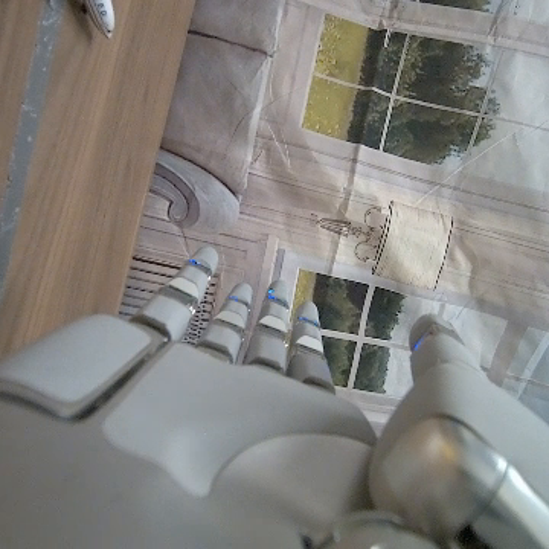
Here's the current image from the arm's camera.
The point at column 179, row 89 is 0 centimeters above the tabletop.
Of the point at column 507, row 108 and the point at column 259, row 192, the point at column 259, row 192 is lower.
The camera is 17 centimeters above the tabletop.
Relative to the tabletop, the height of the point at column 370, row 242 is 34 centimeters.
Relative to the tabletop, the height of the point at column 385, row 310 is 40 centimeters.
